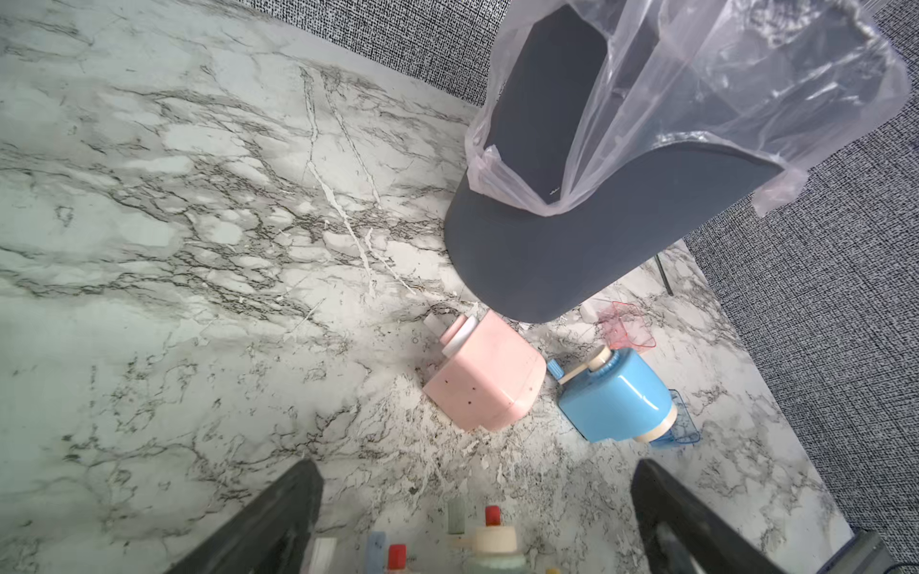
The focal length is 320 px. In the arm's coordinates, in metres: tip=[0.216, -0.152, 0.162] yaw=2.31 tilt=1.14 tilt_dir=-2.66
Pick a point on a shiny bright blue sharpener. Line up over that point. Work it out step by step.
Shiny bright blue sharpener: at (617, 403)
Going straight down, the gripper lands at: (356, 505)
Gap right in the picture ≈ 0.191 m
Gap up in the picture ≈ 0.070 m
Picture right, in the arm's axes = (cos(yaw), sin(yaw)) = (cos(2.31), sin(2.31)) = (-0.674, 0.739)
Picture up, in the arm's axes = (-sin(yaw), cos(yaw)) = (-0.739, -0.674)
Move = gap right · picture right + gap up · picture up = 0.191 · (-0.674, 0.739) + 0.070 · (-0.739, -0.674) = (-0.180, 0.094) m
New position = tip + move = (0.216, -0.152) + (-0.180, 0.094) = (0.036, -0.058) m
Distance to move = √((-0.180)² + 0.094²) = 0.203 m
Already lined up (within 0.02 m)? 0.203 ≥ 0.02, so no
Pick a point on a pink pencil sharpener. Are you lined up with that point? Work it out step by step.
Pink pencil sharpener: at (483, 387)
Going straight down, the gripper lands at: (356, 505)
Gap right in the picture ≈ 0.055 m
Gap up in the picture ≈ 0.059 m
Picture right, in the arm's axes = (cos(yaw), sin(yaw)) = (cos(2.31), sin(2.31)) = (-0.674, 0.739)
Picture up, in the arm's axes = (-sin(yaw), cos(yaw)) = (-0.739, -0.674)
Move = gap right · picture right + gap up · picture up = 0.055 · (-0.674, 0.739) + 0.059 · (-0.739, -0.674) = (-0.081, 0.001) m
New position = tip + move = (0.216, -0.152) + (-0.081, 0.001) = (0.135, -0.151) m
Distance to move = √((-0.081)² + 0.001²) = 0.081 m
Lined up (within 0.02 m)? 0.081 ≥ 0.02, so no
